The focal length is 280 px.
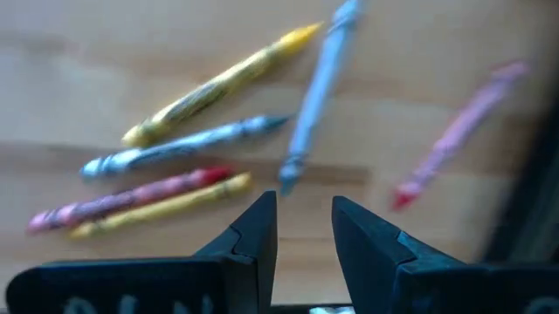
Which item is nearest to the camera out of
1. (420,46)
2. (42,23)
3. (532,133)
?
(42,23)

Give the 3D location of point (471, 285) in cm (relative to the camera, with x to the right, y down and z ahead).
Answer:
(2.6, 1.8, 4.0)

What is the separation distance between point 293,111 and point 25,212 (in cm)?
13.4

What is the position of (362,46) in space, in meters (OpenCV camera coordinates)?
(0.035, -0.050, 0.128)

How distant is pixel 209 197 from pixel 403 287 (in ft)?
0.329

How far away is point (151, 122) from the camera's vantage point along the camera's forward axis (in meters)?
0.124

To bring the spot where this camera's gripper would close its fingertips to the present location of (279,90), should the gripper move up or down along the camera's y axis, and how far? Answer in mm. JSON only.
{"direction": "up", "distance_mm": 49}

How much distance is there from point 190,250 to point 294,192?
6.5cm

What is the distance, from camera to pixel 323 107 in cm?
13.5

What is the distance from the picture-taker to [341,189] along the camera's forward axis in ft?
0.504

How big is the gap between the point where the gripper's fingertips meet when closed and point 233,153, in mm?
49

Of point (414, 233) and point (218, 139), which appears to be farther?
point (414, 233)

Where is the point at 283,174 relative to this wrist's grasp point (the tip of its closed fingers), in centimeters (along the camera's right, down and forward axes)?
(-1.1, -1.0, 3.6)

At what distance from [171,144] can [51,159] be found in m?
0.053

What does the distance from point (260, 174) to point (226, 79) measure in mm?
48

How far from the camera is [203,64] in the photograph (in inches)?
4.73

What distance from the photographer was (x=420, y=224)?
17.2 centimetres

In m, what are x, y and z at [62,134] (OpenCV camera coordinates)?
(-0.096, -0.010, 0.121)

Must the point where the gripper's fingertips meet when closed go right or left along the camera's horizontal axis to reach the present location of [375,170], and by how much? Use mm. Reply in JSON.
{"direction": "right", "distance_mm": 38}

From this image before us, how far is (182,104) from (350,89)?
0.255ft

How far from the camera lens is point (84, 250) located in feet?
0.468

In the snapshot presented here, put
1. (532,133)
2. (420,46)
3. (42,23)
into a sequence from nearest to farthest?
(42,23)
(420,46)
(532,133)

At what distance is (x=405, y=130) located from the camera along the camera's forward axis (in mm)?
147

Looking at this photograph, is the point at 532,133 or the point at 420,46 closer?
the point at 420,46

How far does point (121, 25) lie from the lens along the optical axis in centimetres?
11.0

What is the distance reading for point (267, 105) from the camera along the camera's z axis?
13.1 centimetres

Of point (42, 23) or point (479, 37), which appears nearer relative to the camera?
point (42, 23)
